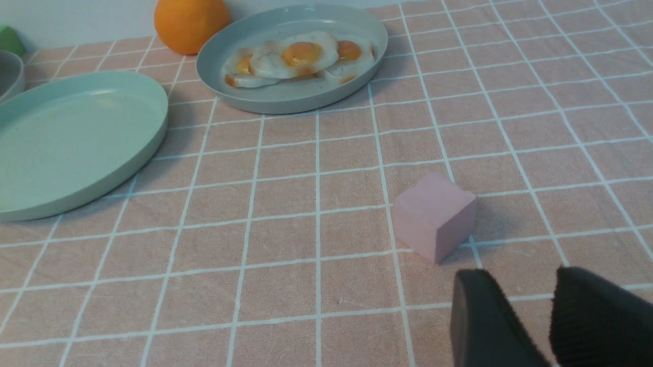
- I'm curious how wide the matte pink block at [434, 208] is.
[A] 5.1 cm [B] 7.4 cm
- A
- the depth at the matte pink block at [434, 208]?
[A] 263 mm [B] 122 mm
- A
